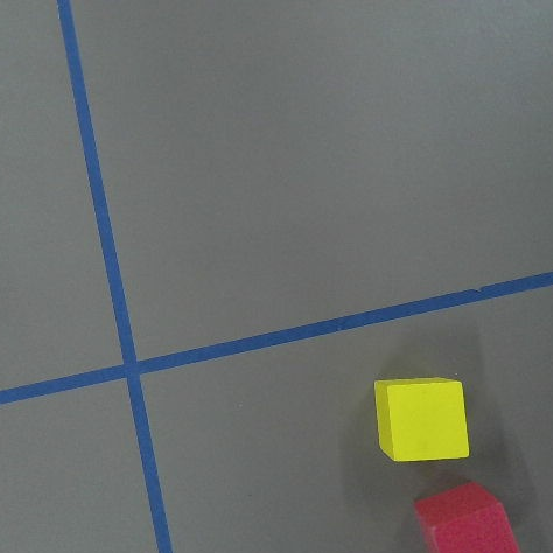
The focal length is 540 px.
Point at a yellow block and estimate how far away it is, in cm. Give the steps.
Location: (422, 425)
Opposite edges: (419, 378), (424, 459)
Apparent size = √((424 - 419)² + (459 - 378)²) = 81 px
Actual size ≈ 5.2 cm
Distance from the camera = focal length · actual size / apparent size = 540 · 5.2 / 81 = 34.7 cm
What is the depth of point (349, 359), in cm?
41.0
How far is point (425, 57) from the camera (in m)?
0.43
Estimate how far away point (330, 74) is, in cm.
42.9
